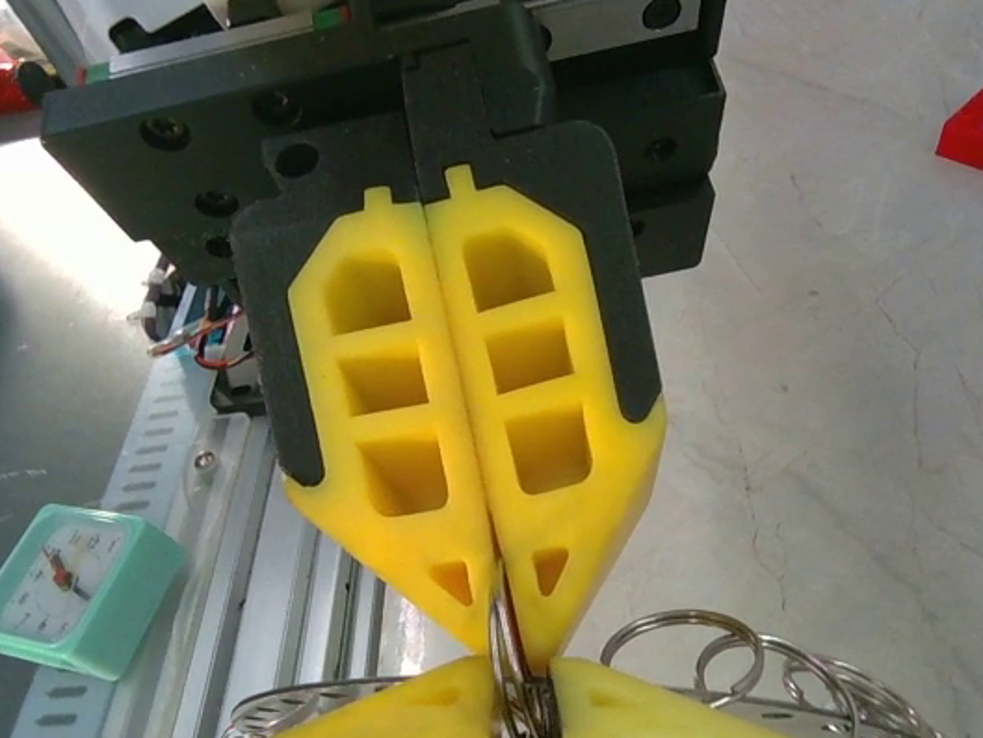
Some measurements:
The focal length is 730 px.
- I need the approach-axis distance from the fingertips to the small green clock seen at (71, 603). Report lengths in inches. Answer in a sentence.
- Along the gripper's pointing direction, the small green clock seen at (71, 603) lies ahead of the fingertips by 6.2 inches.
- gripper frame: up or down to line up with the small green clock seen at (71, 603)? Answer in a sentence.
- In the tool frame, the vertical direction toward the small green clock seen at (71, 603) is down.
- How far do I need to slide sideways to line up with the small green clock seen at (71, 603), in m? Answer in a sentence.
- Taken left-right from the claw, the small green clock seen at (71, 603) is located 0.179 meters to the left.
